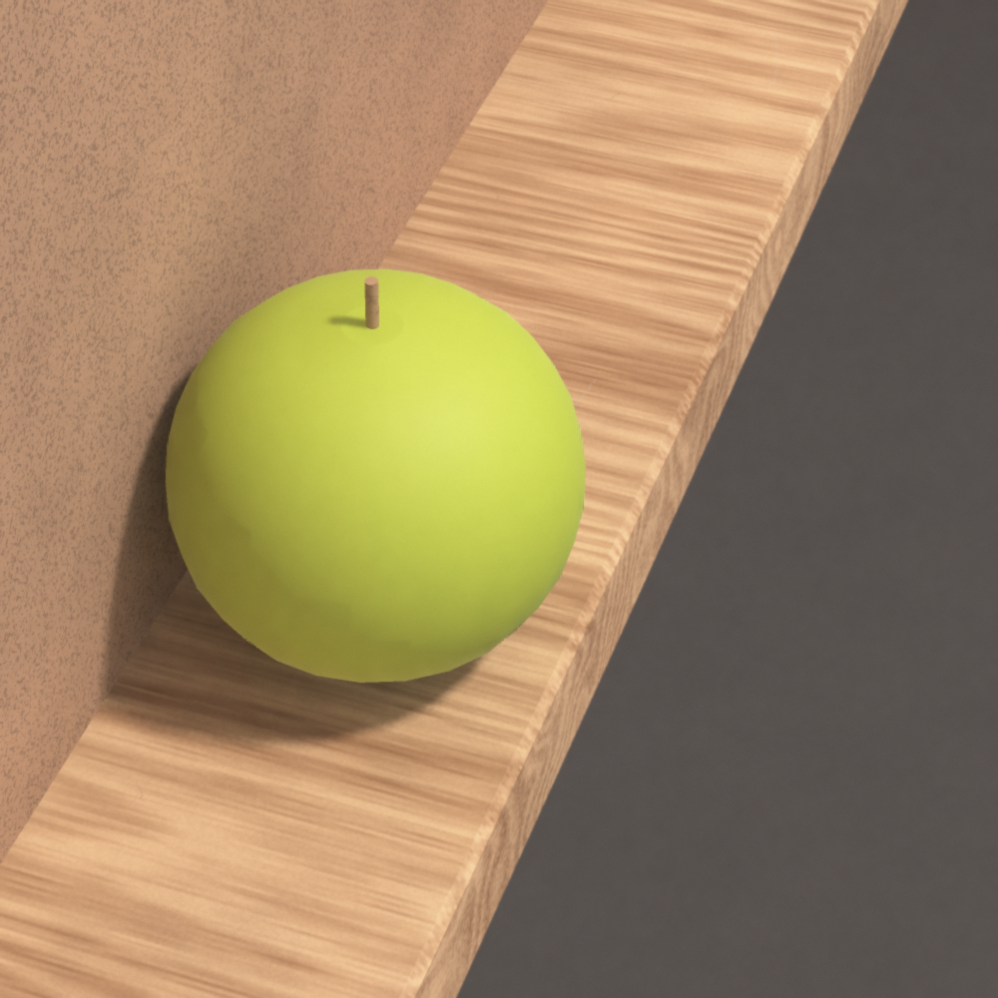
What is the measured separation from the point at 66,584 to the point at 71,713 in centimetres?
3.0

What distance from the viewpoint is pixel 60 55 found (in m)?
0.46

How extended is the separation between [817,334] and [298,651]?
1257 millimetres

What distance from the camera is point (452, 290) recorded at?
1.752 feet

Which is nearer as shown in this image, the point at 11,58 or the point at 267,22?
the point at 11,58

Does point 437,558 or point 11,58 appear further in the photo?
point 437,558

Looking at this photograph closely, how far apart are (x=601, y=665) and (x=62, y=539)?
0.431 feet

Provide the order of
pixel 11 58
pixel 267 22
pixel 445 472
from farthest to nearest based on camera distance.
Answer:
pixel 267 22, pixel 445 472, pixel 11 58

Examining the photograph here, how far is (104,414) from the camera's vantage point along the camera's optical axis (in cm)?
51.5

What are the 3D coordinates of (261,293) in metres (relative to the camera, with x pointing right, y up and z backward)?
(-0.048, 0.042, -0.580)

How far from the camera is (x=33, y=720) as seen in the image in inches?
20.36

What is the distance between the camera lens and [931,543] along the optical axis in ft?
5.29

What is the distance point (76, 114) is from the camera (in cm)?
47.3

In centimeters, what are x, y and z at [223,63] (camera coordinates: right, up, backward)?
(-5.1, 8.1, -53.0)

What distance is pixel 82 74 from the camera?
471 mm

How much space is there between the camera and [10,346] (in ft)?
1.54

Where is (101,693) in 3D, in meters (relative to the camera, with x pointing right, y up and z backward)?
(-0.077, -0.037, -0.547)

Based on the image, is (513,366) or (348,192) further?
(348,192)

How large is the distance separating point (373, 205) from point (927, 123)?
1337 mm

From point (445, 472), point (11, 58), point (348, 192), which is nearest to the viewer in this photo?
point (11, 58)

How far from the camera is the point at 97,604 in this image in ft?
1.75

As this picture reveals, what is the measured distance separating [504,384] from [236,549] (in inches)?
2.25

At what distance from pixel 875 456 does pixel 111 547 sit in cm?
117.3
